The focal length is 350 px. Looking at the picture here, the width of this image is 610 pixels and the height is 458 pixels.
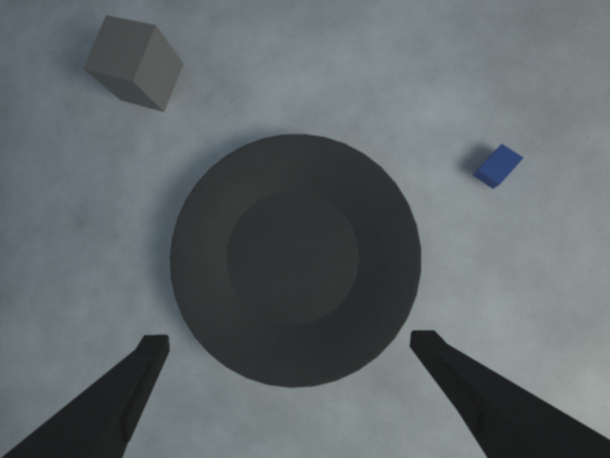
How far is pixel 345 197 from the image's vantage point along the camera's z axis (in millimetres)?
257

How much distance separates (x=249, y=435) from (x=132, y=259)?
0.162m

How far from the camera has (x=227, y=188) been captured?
261mm

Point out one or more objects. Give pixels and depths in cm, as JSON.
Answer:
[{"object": "plate", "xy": [295, 260], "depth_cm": 25.7}, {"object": "cube", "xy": [134, 62], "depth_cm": 25.0}, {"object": "block", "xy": [498, 166], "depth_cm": 24.6}]

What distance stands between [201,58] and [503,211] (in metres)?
0.267

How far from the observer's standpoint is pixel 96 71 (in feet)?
0.828

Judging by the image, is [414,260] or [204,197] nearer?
[414,260]

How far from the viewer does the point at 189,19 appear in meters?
0.306

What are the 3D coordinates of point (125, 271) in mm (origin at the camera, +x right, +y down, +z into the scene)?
(-149, 35, 273)

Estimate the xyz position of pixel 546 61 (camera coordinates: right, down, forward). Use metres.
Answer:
(0.169, -0.118, 0.266)

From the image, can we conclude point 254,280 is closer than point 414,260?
No

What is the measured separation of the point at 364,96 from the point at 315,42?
0.210 feet

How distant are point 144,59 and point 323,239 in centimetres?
19.1

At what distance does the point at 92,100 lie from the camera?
30.4cm

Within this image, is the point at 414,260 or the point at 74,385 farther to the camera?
the point at 74,385

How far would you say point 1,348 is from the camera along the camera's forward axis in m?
0.274

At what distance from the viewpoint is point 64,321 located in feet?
0.892

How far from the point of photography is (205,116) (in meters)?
0.288
